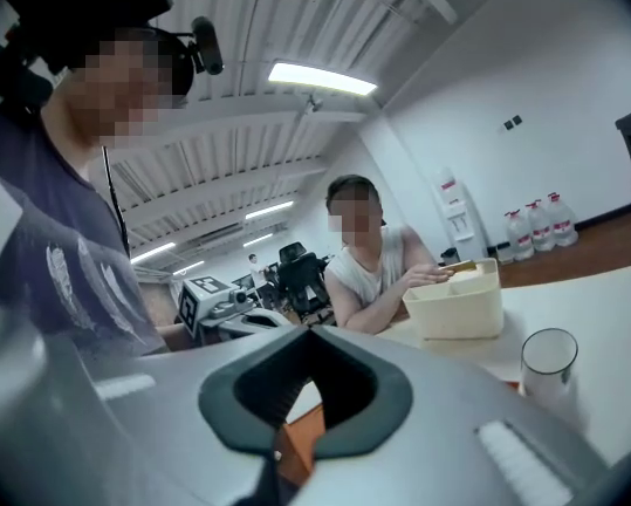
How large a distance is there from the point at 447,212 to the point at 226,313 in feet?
7.732

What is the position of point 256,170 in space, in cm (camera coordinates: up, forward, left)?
(152.4, 299.6, 109.0)

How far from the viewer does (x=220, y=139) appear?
194.2 cm

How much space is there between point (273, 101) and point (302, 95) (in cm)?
45.1

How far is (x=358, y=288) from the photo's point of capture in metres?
0.643

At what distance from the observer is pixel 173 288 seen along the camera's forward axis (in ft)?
13.299

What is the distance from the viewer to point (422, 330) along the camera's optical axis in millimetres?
370

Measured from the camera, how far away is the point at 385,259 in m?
0.628

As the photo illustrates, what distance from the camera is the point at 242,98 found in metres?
1.482

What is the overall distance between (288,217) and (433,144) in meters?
3.644

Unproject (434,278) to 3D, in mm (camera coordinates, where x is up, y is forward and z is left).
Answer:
(-65, 388, -293)

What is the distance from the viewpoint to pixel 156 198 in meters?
2.268

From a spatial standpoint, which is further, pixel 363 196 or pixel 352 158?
pixel 352 158

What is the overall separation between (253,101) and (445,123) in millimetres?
2274

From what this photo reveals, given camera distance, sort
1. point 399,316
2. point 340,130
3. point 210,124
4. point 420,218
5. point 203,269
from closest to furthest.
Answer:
1. point 399,316
2. point 210,124
3. point 420,218
4. point 340,130
5. point 203,269

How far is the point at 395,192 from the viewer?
8.043 feet

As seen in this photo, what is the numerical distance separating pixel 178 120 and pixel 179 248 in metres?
3.449

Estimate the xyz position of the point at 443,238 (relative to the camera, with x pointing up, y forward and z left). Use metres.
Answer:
(0.179, 2.074, -1.712)

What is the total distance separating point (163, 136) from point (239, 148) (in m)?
1.214

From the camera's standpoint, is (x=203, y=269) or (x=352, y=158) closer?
(x=352, y=158)

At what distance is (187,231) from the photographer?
11.555 feet

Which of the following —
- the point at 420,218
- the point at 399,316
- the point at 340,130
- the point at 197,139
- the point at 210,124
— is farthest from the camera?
the point at 340,130
